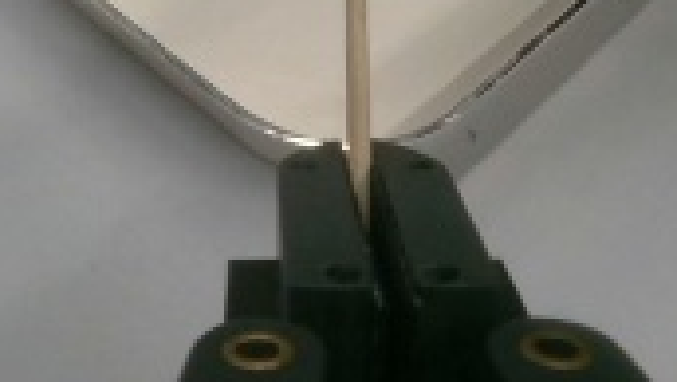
1. depth of the spot at pixel [249, 364]
[1] 14.3cm
[2] 29.5cm
[3] 61.0cm
[4] 6.9cm
4
2. depth of the spot at pixel [45, 104]
[1] 27.8cm
[2] 6.9cm
[3] 11.0cm
[4] 17.5cm
4
3. depth of the spot at pixel [501, 360]
[1] 2.4cm
[2] 12.0cm
[3] 7.0cm
[4] 4.1cm
3
4. depth of the spot at pixel [104, 131]
[1] 77.7cm
[2] 164.6cm
[3] 17.3cm
[4] 36.7cm
3
5. depth of the spot at pixel [265, 151]
[1] 10.4cm
[2] 16.8cm
2
6. depth of the spot at pixel [155, 340]
[1] 61.2cm
[2] 14.8cm
[3] 30.1cm
2
7. The spot at pixel [194, 163] is less than 12cm from camera, true?
[1] No
[2] Yes
1
